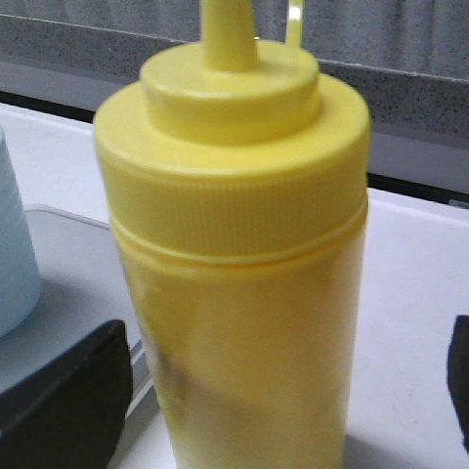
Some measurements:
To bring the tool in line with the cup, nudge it left.
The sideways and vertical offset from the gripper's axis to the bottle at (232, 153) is 1.4 centimeters to the left and 5.1 centimeters up.
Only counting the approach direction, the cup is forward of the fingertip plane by 8.2 centimeters.
